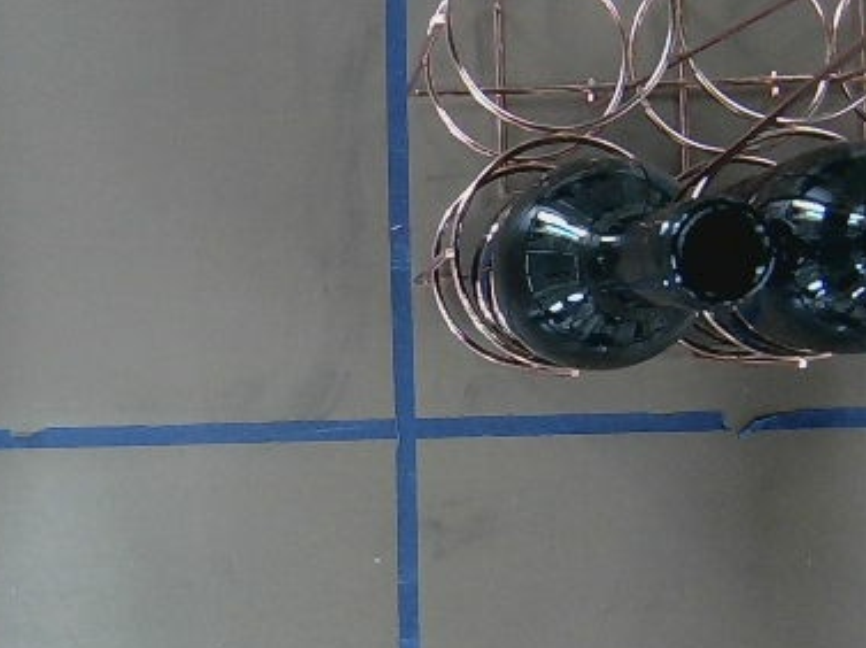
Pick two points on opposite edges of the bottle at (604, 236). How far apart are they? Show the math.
Actual size ≈ 6.9 cm
Edge pixels: (558, 166), (674, 340)
Apparent size = √((674 − 558)² + (340 − 166)²) = 209 px
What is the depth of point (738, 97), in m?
0.51
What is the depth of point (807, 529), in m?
0.51
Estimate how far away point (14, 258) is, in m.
0.51
